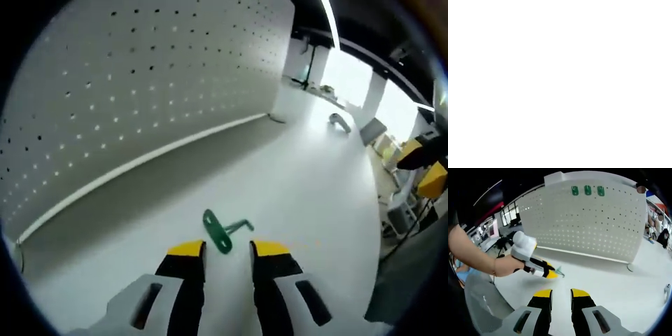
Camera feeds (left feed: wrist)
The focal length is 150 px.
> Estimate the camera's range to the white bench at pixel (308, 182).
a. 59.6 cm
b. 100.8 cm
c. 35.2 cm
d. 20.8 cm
d
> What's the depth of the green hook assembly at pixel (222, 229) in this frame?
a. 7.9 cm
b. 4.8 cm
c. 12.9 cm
c
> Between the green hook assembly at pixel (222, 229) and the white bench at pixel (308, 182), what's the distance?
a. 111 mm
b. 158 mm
b
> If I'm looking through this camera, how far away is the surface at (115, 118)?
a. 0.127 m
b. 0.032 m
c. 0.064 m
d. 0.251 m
a
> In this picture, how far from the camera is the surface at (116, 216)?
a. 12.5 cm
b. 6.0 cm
a
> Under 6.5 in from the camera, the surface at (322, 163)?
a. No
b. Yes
a
